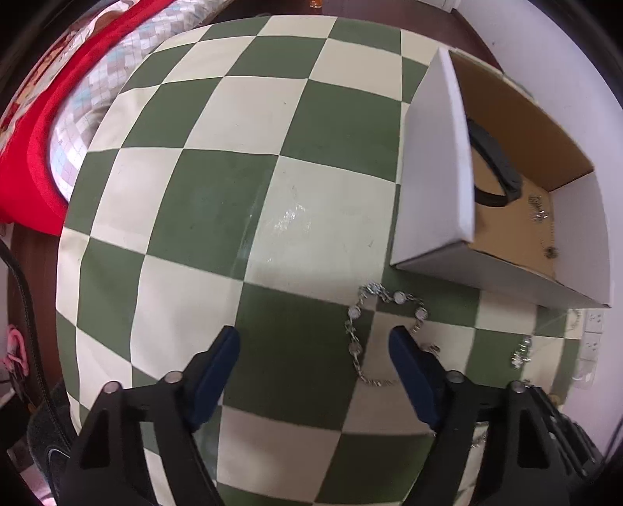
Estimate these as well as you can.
> How far is the surface at 149,371 from me, looking through this camera? Measure in centimetres. Tell me briefly.
The depth of the surface at 149,371 is 12.1 cm.
> how far is it the surface at 385,328 to the surface at 212,86
Measure in centimetres. Use a full sentence.
The Euclidean distance from the surface at 385,328 to the surface at 212,86 measures 22.4 cm.
> How far from the camera would you say the surface at 372,361 is? Measure in centimetres. Use a full sentence.
Looking through the camera, the surface at 372,361 is about 12.6 cm away.
> I want to know how far the surface at 385,328 is from the camera. Measure in centimetres. Tell me briefly.
The surface at 385,328 sits 12.8 cm from the camera.
> Let me know the depth of the surface at 212,86. Measure in centimetres. Use a full sentence.
Looking through the camera, the surface at 212,86 is about 14.6 cm away.
> Report the depth value at the surface at 222,111. Measure in centimetres. Use a full sentence.
The distance from the camera to the surface at 222,111 comes out to 14.2 cm.
> I'd like the distance from the camera to the surface at 454,91. Measure in centimetres. Use a full sentence.
The distance between the lens and the surface at 454,91 is 7.0 cm.
